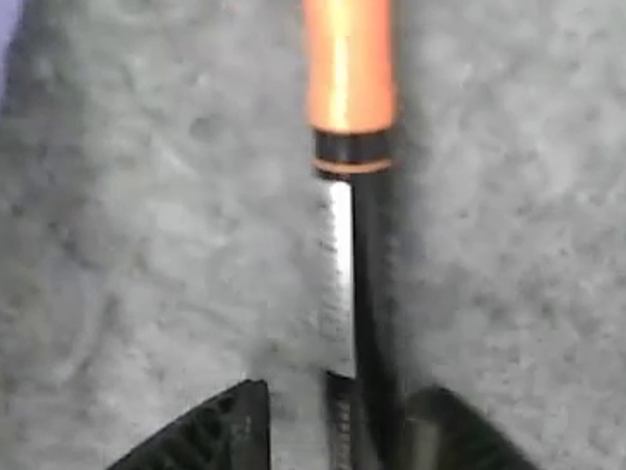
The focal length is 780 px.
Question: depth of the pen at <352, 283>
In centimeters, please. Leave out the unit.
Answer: 10.8

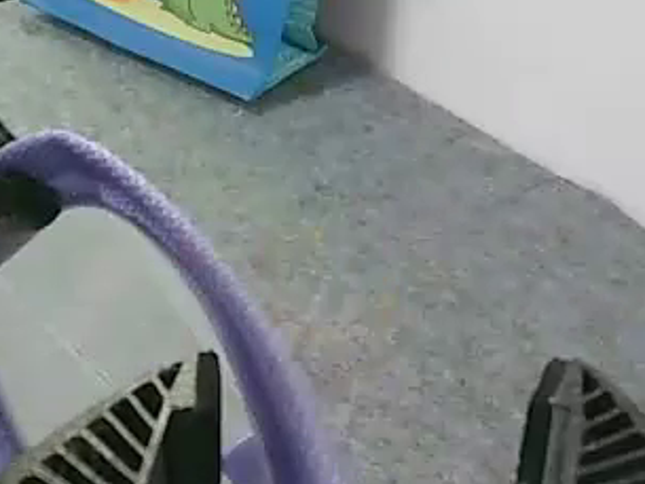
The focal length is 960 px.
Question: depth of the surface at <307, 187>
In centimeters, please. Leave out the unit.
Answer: 49.3

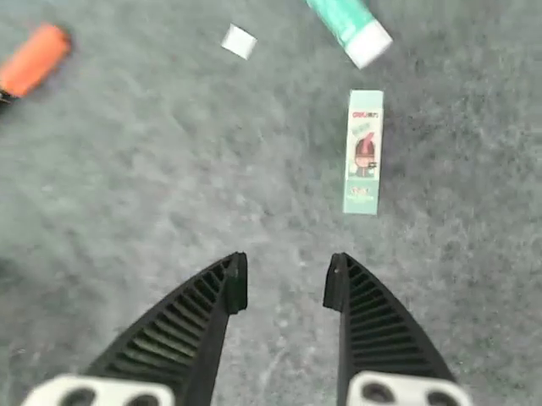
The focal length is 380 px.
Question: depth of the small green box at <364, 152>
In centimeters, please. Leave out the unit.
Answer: 18.0

